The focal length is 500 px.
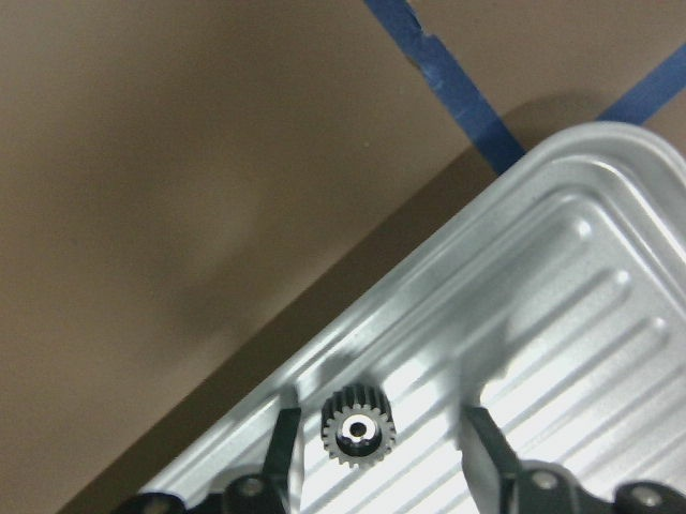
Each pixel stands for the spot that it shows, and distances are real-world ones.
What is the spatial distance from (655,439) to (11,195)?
0.681 ft

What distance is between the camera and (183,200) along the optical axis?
142 mm

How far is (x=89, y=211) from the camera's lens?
14.3 centimetres

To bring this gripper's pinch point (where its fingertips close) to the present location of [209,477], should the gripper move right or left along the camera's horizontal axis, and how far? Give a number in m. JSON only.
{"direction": "left", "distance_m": 0.054}

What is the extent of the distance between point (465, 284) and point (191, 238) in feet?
0.265

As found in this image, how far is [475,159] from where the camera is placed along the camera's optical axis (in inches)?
5.53

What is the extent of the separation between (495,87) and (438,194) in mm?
33

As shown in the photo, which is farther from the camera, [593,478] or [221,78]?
[593,478]

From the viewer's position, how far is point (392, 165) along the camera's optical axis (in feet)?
0.461

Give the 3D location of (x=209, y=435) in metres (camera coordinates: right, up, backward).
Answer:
(-0.041, -0.053, -0.149)

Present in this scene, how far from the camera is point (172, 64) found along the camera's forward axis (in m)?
0.136

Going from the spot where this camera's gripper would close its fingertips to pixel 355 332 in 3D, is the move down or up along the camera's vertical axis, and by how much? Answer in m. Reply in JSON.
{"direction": "up", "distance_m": 0.035}

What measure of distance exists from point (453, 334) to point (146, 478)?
10.7 centimetres

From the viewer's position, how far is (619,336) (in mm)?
150

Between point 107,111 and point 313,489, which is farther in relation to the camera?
point 313,489

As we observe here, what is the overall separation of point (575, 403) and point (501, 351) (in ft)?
0.096

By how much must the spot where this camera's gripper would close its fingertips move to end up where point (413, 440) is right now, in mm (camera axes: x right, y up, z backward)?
(9, 0, 5)

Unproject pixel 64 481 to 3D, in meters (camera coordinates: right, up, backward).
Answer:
(-0.090, -0.072, -0.158)

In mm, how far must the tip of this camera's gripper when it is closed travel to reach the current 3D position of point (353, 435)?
20

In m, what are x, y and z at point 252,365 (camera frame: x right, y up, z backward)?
(-0.028, -0.033, -0.151)

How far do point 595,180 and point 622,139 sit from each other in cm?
1.4

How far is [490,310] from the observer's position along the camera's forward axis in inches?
5.81

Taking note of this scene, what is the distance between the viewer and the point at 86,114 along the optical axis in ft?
0.452

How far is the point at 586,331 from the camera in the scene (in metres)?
0.149
